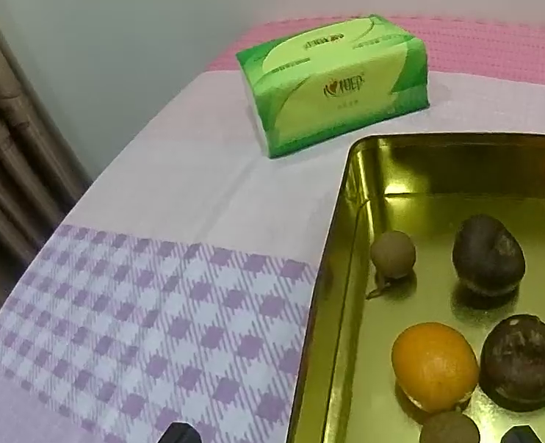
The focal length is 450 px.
* **front-most of pixel [306, 282], pixel [4, 206]:** pixel [306, 282]
* **pixel [493, 10] range from camera (meters):** 0.44
* **nearer to lens (pixel [96, 245] / pixel [455, 228]):** pixel [455, 228]
* **depth to pixel [56, 365] (meters):** 0.27
* **distance camera to pixel [168, 46] (meters):** 0.71
